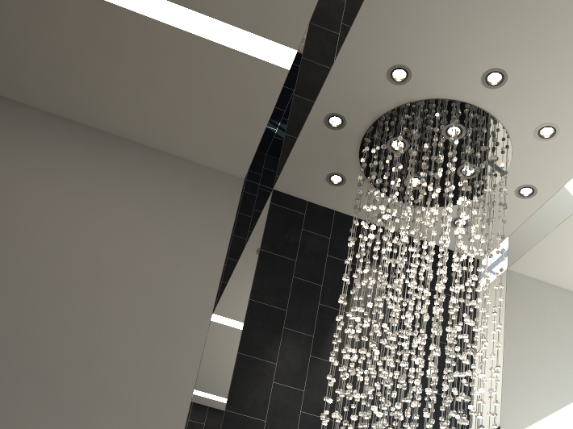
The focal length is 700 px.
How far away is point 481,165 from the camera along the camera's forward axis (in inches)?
225

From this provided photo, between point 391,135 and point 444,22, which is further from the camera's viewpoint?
point 391,135

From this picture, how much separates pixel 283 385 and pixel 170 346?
41.3 inches

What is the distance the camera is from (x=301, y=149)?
6678mm

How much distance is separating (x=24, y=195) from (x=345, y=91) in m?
2.89

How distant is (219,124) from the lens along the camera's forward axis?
6603 mm

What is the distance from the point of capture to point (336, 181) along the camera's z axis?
6962mm

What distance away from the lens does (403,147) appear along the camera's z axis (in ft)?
21.2

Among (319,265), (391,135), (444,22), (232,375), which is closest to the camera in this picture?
(444,22)

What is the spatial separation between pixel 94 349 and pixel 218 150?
2277mm

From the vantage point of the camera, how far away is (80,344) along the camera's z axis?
18.5ft

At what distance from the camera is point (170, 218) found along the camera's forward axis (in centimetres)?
660

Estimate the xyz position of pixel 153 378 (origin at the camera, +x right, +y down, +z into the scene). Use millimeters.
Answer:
(-1110, 1341, 5652)

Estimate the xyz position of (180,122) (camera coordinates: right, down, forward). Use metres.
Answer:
(-0.97, -0.80, 6.66)

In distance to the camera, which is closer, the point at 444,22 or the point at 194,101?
the point at 444,22

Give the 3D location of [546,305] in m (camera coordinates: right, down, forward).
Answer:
(2.75, 0.95, 7.45)

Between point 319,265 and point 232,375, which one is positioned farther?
point 319,265

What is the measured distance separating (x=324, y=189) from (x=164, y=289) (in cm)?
191

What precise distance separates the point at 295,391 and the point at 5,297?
2.58m

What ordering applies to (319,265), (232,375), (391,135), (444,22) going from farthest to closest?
(319,265)
(391,135)
(232,375)
(444,22)

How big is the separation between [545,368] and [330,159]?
3012 millimetres

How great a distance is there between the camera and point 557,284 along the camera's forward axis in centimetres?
761

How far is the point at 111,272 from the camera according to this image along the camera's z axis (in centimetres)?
609
